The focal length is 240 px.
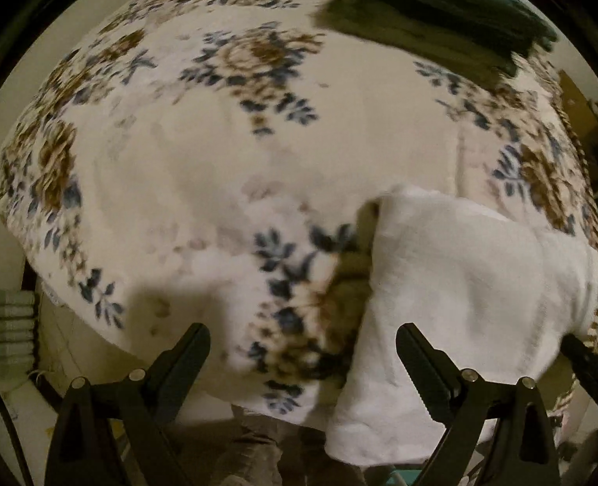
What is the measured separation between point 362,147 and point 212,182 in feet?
0.451

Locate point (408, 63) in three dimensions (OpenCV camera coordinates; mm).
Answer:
(143, -241, 232)

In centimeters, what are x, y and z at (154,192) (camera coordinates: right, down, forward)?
(-14.0, -5.0, 20.2)

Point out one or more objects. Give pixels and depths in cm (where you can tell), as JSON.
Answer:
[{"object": "dark green folded garment", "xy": [477, 15]}, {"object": "floral blanket", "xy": [260, 155], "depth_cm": 20.2}]

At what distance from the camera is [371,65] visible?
0.740 ft

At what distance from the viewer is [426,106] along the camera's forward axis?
219 mm

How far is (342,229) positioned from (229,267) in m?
0.097

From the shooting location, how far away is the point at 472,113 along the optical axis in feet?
0.730

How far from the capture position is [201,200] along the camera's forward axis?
0.655 feet

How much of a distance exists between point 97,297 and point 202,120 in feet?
0.699

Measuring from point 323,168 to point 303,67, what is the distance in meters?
0.138

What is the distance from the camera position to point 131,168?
0.206 metres

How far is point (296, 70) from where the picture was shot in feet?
0.723

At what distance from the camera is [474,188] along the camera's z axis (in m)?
0.199

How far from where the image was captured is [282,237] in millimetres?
195
